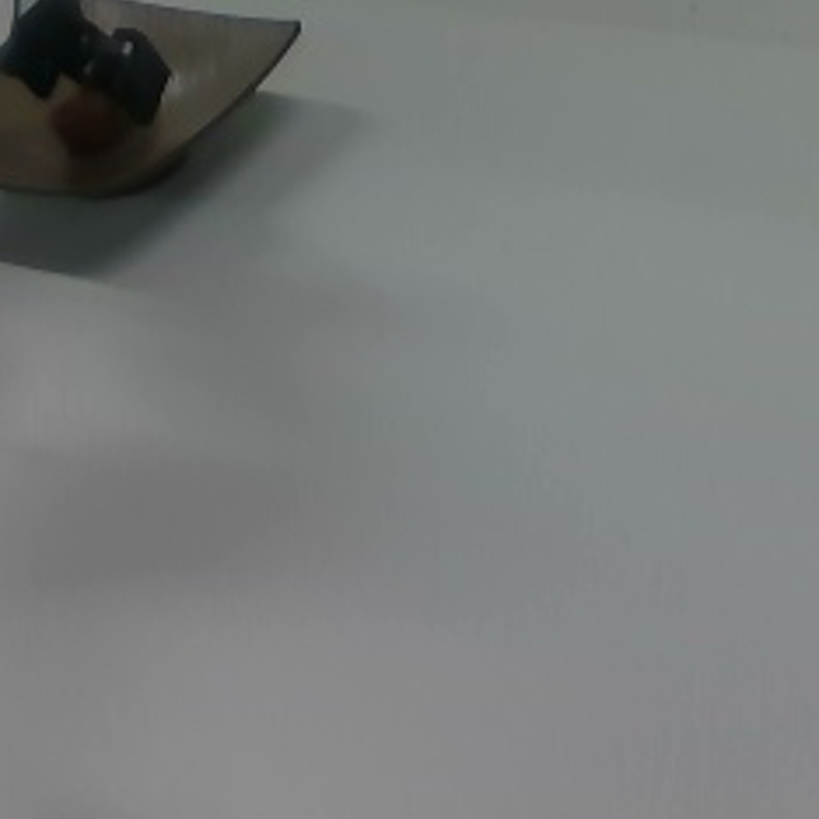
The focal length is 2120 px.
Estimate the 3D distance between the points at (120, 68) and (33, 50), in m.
0.054
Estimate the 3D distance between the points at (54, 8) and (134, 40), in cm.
5.9
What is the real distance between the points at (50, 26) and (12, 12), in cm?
13.0
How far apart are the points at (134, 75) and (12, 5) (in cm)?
17.6
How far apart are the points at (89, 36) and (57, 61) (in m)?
0.027
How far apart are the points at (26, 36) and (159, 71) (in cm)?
10.7
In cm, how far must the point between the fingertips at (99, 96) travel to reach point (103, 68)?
7.6
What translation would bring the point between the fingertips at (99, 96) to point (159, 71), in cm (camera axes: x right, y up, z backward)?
5.4, 1.4, 6.4
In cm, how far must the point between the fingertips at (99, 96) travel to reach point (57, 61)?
9.7
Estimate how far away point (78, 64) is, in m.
1.338
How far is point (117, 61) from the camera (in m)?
1.312
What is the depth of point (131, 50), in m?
1.316
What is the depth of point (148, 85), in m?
1.358
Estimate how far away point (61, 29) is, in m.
1.293
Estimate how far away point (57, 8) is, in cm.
128.2
